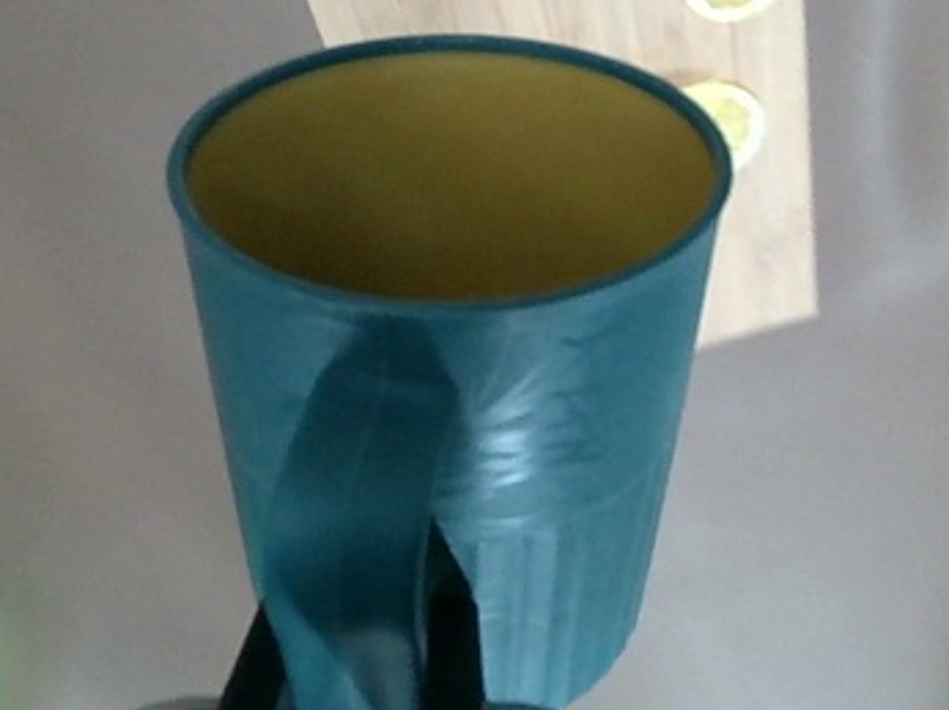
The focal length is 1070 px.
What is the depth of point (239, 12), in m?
0.52
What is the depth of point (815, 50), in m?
0.57
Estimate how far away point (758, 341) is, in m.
0.71
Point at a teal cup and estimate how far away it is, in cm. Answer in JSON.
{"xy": [445, 237], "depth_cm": 21.2}
